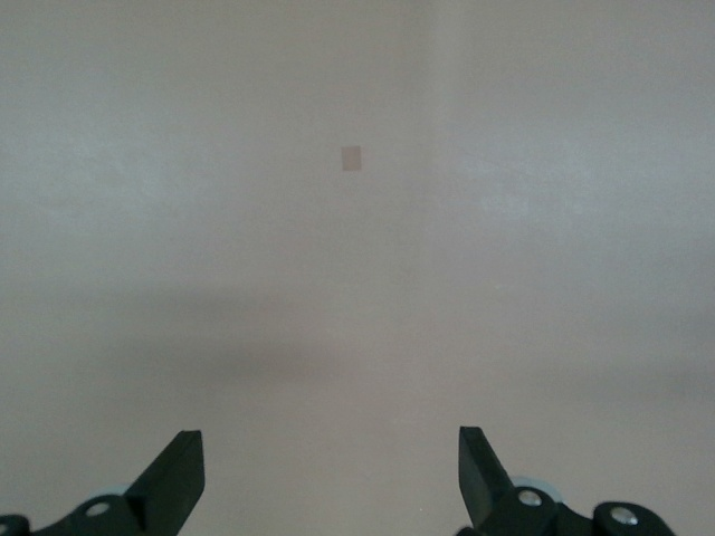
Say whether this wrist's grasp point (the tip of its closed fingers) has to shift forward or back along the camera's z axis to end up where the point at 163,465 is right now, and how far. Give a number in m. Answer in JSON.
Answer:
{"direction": "back", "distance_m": 0.040}

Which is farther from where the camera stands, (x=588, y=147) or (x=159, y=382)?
(x=159, y=382)

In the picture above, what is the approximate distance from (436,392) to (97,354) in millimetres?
446

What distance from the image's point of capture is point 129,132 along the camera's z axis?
0.54 meters

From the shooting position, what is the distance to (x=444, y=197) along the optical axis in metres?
0.54

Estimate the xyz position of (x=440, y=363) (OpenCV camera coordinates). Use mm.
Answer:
(102, 116, 556)

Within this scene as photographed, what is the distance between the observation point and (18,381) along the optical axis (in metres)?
0.57

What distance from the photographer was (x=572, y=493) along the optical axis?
1.851 ft

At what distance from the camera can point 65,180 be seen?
0.55 m

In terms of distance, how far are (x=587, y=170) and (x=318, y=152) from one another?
0.33 metres

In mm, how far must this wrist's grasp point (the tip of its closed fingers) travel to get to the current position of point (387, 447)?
438

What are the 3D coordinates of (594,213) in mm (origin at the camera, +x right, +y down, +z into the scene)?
(291, -73, 535)

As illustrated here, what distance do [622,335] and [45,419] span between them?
76.4cm

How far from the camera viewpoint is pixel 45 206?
1.803 feet

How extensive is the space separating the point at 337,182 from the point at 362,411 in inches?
11.65

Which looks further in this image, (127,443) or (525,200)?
(127,443)

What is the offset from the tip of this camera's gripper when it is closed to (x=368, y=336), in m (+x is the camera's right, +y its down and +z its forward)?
(0.019, 0.020, 0.392)

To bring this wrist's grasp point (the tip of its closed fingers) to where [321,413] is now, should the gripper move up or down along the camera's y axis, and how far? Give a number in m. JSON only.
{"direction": "down", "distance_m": 0.122}

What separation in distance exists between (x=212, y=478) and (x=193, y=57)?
1.782ft

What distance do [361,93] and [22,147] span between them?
43.3 cm

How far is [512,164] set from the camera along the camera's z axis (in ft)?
1.75

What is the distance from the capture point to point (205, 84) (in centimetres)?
53.3

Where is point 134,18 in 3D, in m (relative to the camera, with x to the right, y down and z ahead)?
(-0.278, -0.313, 0.527)

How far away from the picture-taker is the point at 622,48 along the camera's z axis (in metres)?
0.52
